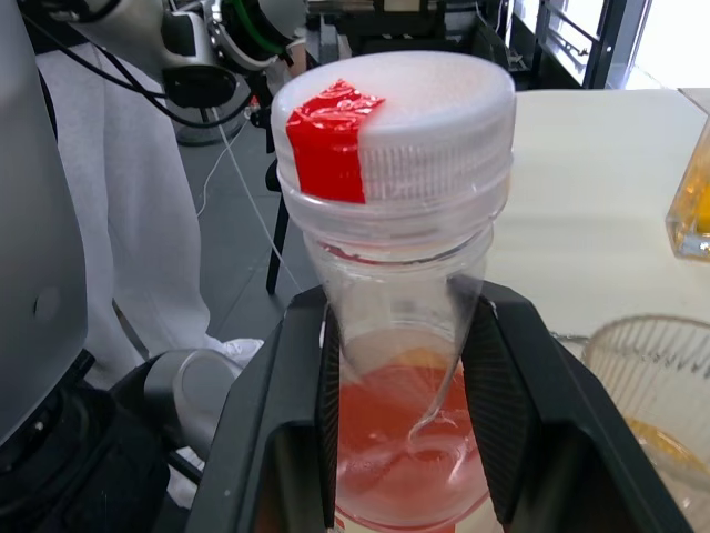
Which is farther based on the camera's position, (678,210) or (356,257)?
(678,210)

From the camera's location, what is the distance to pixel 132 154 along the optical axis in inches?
29.70

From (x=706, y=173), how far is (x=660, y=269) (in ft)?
0.233

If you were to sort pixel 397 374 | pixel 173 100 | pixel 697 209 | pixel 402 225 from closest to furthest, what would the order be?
pixel 402 225 → pixel 397 374 → pixel 697 209 → pixel 173 100

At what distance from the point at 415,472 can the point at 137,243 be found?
0.854m

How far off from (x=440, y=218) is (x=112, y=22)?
1.221ft

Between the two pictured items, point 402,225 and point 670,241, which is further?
point 670,241

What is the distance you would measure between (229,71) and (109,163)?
0.483m

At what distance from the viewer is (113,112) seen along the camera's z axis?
0.709 metres

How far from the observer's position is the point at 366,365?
8.7cm

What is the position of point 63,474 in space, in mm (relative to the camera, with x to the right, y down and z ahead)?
(-195, 141, 287)

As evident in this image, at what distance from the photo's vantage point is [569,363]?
0.064 meters

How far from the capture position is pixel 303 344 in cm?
6.8

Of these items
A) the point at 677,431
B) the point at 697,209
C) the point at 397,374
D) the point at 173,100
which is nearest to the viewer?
the point at 397,374

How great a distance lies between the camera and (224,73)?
36.9cm

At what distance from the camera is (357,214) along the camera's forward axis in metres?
0.060

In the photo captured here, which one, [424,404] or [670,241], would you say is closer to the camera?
[424,404]

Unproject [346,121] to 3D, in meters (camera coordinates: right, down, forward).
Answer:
(-0.001, -0.019, 0.057)

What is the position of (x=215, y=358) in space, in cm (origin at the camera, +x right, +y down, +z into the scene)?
(-14.0, 9.5, 43.8)

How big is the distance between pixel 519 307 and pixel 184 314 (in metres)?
1.006

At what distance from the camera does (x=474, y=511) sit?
0.340 ft

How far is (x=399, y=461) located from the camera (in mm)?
98

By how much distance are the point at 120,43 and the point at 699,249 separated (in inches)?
18.53
